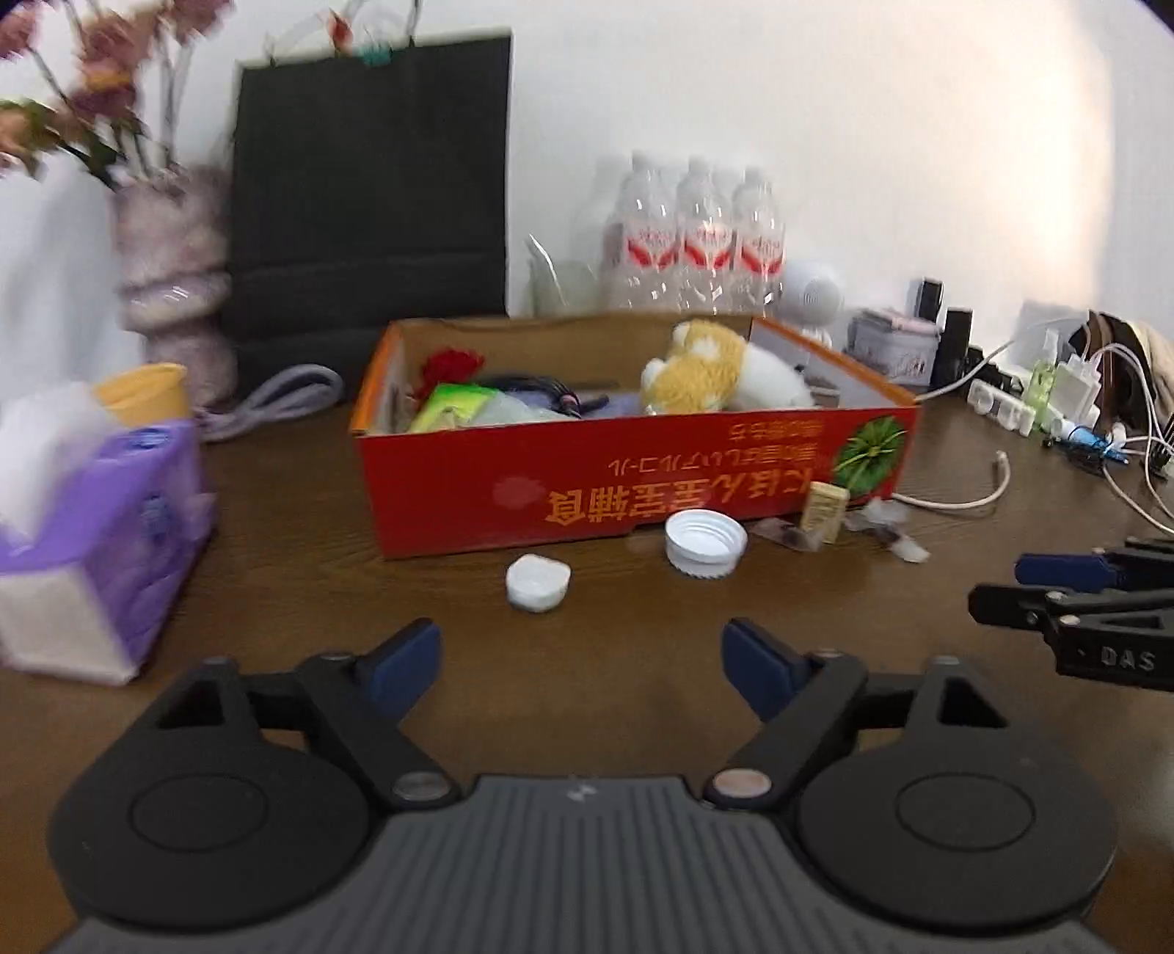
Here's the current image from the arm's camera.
(1) which is narrower irl: the small white cap at pixel (538, 583) or the larger ribbed white lid?
Solution: the small white cap
(2) Does the yellow-and-white plush toy appear to the left or to the right of the small white cap at pixel (538, 583) in the frame?
Solution: right
(3) On screen, must the yellow-and-white plush toy move down or up to reach the small white cap at pixel (538, 583)?
Solution: down
(4) Does the small white cap at pixel (538, 583) have to move farther from or closer to the camera to get to the yellow-and-white plush toy?
Solution: farther
(5) How do I get the red box at pixel (638, 477) to the location of the larger ribbed white lid at pixel (706, 544)? Answer in camera directions: left/right, up/down, forward/back.
Solution: right: 34 millimeters, down: 34 millimeters, back: 7 millimeters
